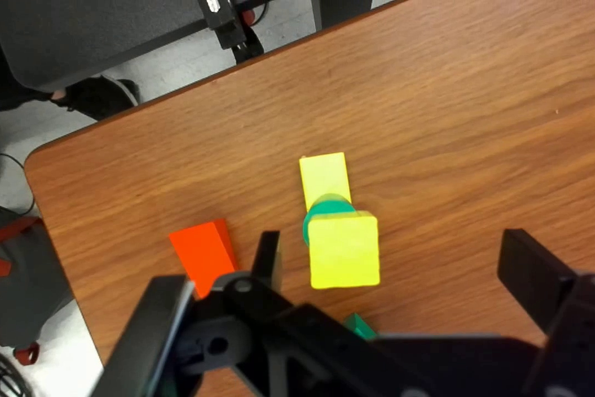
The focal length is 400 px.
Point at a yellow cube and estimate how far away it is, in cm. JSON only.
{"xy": [345, 253], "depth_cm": 19.1}
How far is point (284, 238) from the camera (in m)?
0.296
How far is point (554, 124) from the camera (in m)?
0.283
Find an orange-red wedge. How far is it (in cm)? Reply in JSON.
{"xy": [204, 250], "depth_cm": 27.2}
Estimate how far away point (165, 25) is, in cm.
28.9
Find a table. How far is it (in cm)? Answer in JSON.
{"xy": [467, 110], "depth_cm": 28.4}
